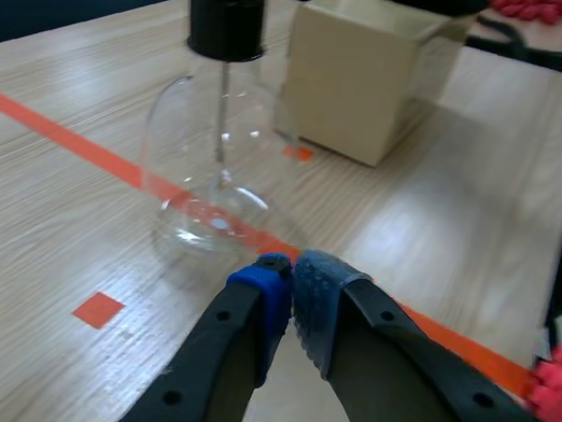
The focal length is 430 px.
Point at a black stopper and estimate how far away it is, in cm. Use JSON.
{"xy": [226, 14], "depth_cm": 18.9}
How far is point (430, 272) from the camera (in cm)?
27.3
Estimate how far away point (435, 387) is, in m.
0.072
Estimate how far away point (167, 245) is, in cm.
27.2
